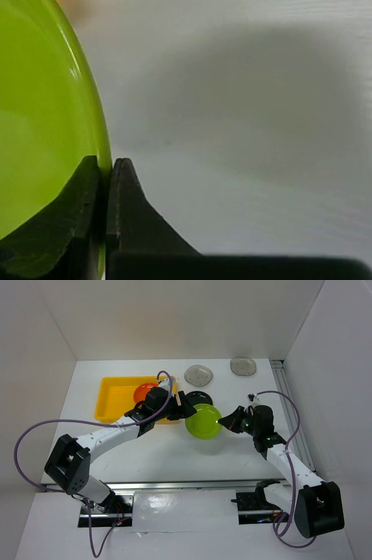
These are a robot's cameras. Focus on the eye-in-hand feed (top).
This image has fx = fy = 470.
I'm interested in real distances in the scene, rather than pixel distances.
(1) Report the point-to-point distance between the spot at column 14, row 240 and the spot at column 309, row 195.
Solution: 19 centimetres
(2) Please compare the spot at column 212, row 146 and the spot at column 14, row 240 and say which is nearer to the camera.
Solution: the spot at column 14, row 240
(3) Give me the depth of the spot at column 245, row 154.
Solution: 27 centimetres
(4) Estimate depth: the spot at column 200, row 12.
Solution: 29 centimetres
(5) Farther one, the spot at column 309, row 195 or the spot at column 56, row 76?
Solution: the spot at column 309, row 195
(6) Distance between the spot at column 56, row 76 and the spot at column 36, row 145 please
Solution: 3 centimetres
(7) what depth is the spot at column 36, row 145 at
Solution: 18 centimetres
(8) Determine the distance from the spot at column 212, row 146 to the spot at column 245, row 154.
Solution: 2 centimetres
